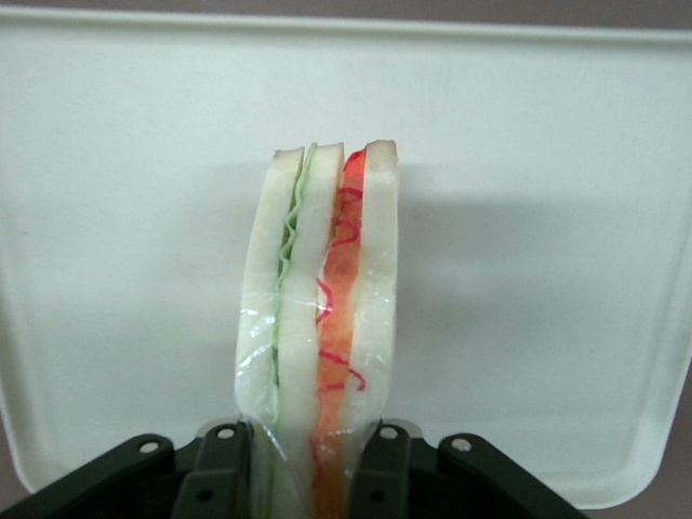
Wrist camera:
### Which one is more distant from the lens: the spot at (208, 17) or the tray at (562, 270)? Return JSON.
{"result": "tray at (562, 270)"}

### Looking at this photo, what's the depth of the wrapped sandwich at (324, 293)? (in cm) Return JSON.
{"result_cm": 12.4}

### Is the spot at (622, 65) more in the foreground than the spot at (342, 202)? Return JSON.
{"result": false}

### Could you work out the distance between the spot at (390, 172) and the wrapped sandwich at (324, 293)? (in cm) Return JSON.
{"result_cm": 4.7}

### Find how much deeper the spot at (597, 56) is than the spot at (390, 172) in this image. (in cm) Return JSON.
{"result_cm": 5.3}

